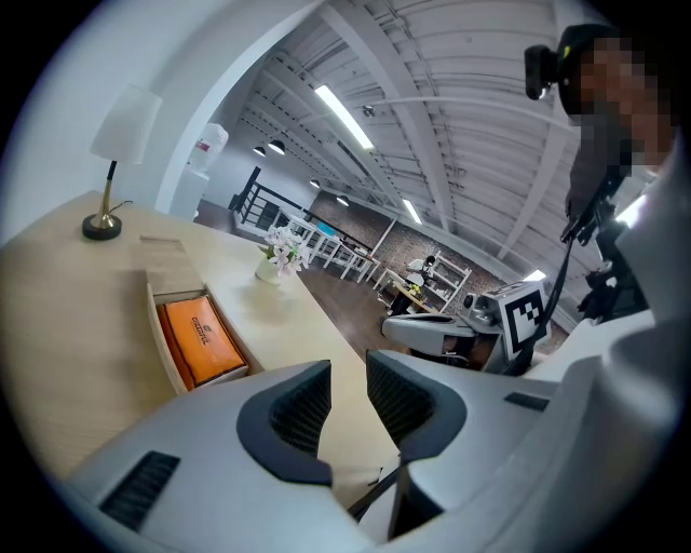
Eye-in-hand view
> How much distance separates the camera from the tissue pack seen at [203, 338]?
0.174 metres
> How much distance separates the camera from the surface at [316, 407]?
0.085 metres
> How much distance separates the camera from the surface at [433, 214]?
4.244 metres
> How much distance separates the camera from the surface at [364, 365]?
0.470 metres
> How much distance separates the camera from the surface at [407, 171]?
3.181 metres
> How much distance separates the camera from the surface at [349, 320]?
2.351 metres
